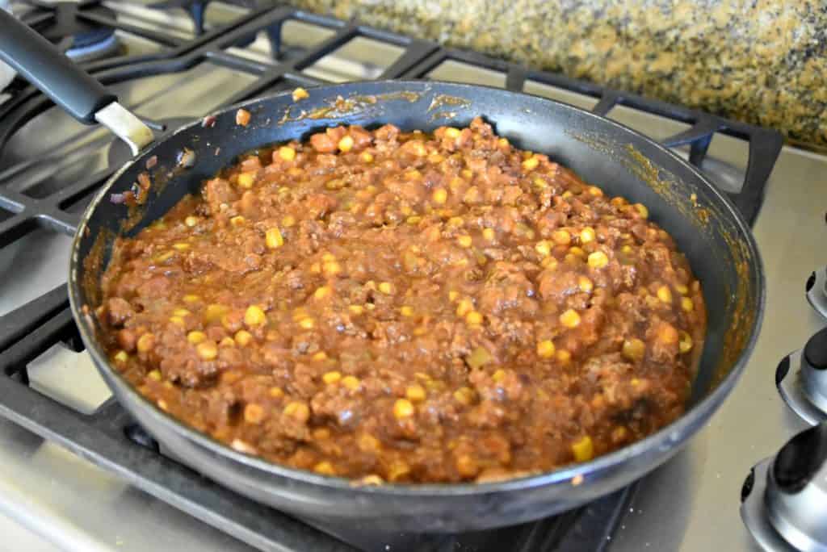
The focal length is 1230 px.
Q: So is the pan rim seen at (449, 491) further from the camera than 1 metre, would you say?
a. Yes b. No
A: b. No
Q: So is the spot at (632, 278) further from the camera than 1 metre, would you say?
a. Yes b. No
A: b. No
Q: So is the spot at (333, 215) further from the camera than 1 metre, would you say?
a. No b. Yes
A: a. No
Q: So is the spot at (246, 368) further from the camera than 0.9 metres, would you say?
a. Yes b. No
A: b. No
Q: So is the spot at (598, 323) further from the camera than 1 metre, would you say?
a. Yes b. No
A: b. No
